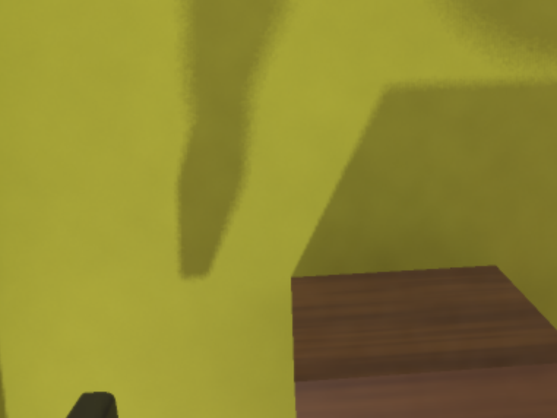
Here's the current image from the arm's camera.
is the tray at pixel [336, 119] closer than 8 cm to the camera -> nope
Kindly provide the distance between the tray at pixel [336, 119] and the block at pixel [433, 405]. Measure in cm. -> 6.2 cm
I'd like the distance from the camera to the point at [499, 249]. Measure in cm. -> 14.6 cm
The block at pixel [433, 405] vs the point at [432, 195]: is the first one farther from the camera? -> nope
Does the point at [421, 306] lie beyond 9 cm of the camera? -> yep
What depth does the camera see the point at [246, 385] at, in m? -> 0.154 m
